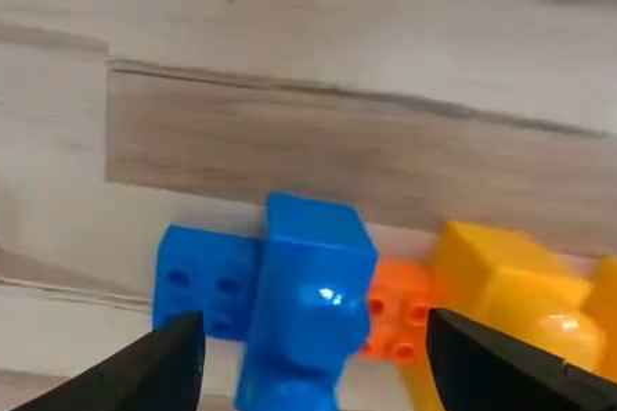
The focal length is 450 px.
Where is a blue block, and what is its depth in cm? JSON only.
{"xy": [307, 331], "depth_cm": 12.0}
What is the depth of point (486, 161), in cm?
15.6
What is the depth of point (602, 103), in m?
0.148
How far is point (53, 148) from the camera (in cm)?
14.9
